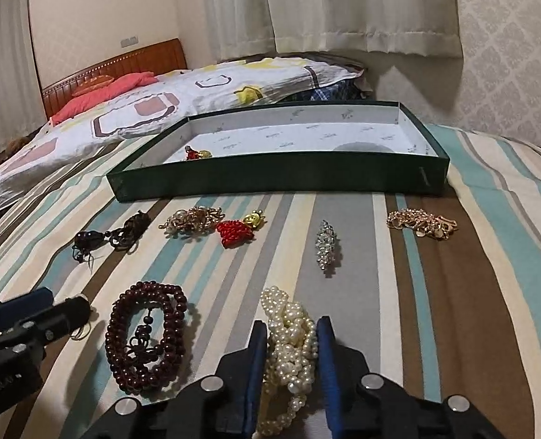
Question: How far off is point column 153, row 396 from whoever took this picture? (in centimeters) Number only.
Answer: 10.6

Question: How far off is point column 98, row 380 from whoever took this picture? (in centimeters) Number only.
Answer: 11.4

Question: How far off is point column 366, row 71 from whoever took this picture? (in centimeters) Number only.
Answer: 91.7

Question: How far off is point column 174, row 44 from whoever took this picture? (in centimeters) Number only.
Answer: 228.8

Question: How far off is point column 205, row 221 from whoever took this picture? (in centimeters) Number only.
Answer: 21.3

